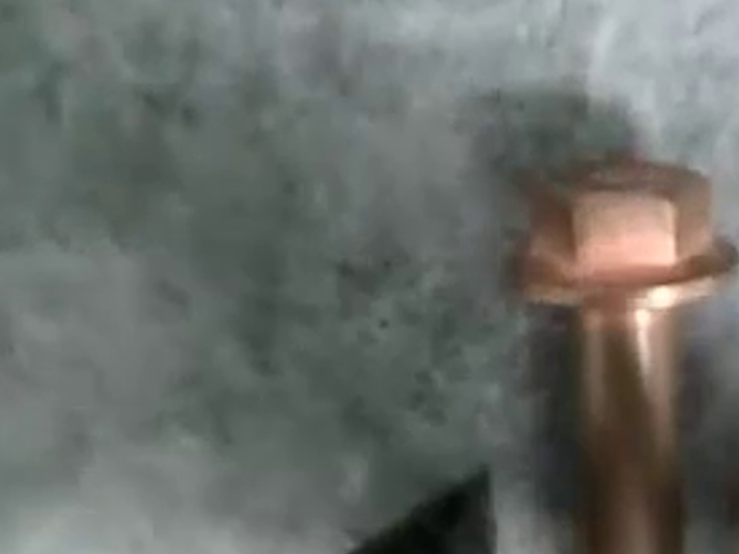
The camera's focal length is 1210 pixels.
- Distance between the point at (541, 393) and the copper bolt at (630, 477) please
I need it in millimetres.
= 13
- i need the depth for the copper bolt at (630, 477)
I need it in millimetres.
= 108
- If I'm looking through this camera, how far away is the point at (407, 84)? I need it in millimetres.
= 114
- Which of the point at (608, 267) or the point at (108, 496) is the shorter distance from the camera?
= point at (608, 267)
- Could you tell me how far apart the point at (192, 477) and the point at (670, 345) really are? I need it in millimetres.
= 49
